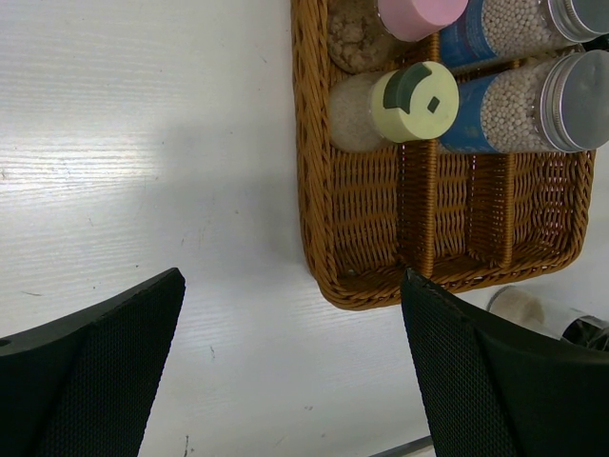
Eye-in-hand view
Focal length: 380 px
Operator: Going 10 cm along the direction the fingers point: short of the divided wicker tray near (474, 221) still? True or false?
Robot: True
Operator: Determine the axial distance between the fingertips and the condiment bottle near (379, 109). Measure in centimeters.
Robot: Approximately 13.1 cm
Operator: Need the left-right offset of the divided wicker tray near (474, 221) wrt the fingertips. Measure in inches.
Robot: Right 7.0 in
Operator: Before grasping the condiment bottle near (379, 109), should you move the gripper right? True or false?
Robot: True
